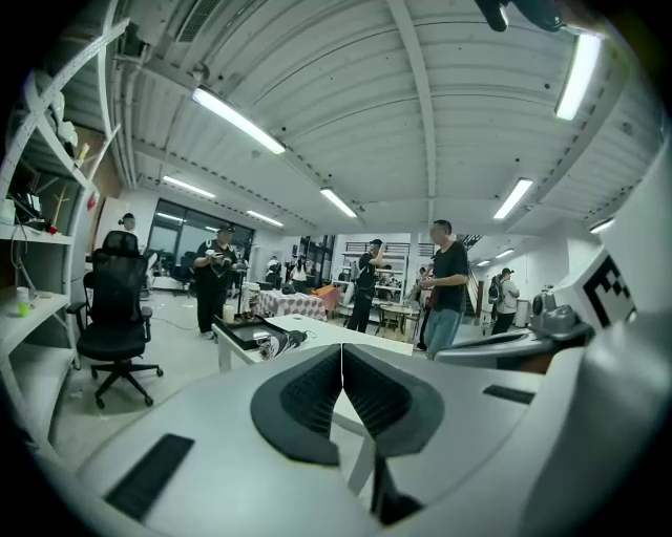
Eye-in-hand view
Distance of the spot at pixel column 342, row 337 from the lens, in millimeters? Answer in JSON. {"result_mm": 782}
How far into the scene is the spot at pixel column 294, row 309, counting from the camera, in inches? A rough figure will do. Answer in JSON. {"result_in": 64}
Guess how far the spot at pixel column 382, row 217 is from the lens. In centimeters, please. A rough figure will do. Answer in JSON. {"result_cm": 414}
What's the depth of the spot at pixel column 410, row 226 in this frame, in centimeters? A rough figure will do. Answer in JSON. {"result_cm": 409}
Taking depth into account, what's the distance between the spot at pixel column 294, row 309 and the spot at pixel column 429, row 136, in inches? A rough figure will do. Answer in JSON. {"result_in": 94}
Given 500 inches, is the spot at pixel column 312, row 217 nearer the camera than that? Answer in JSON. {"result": true}
